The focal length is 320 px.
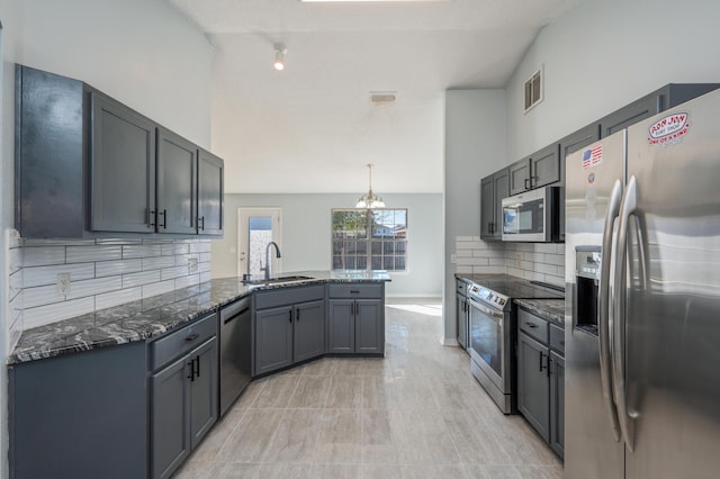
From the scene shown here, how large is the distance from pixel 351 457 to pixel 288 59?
350 centimetres

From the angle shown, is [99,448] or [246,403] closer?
[99,448]

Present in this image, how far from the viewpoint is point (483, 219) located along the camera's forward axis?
12.5 feet

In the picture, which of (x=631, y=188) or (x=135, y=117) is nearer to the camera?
(x=631, y=188)

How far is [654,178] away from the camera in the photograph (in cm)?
96

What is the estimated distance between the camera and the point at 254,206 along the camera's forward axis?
7.71m

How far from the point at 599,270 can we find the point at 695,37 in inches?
56.7

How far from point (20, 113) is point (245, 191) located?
6256 millimetres

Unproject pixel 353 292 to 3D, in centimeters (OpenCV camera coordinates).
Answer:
(-7, 58, 346)

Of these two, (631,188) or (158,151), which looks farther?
(158,151)

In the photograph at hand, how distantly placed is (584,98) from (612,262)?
2.08 m

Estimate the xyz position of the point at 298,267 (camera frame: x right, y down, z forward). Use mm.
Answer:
(-1489, 669, 7703)

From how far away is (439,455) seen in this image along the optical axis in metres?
1.92

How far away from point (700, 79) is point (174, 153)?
3.03 metres

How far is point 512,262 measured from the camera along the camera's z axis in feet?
12.3

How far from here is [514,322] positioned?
7.71 ft

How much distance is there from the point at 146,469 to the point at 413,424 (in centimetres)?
159

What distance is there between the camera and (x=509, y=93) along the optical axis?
12.6ft

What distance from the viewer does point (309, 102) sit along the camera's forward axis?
4.09m

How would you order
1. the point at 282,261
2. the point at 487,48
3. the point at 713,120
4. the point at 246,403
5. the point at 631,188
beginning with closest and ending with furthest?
the point at 713,120 → the point at 631,188 → the point at 246,403 → the point at 487,48 → the point at 282,261

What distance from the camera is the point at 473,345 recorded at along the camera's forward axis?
305cm

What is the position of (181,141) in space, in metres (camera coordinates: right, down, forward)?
(-1.26, -0.70, 2.25)

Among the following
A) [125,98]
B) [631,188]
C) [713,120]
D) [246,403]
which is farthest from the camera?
[246,403]
